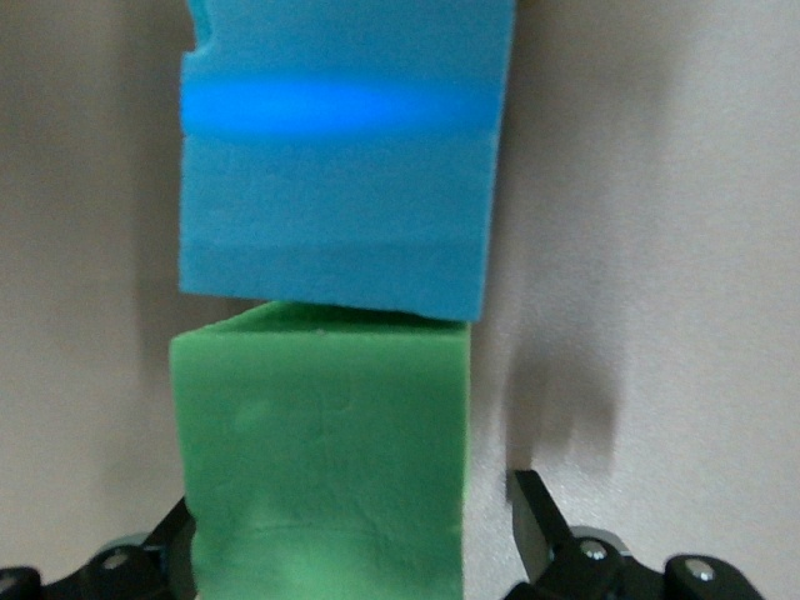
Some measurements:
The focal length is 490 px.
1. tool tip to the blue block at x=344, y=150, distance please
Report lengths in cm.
11.5 cm
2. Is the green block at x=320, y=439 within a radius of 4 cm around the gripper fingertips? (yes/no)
No
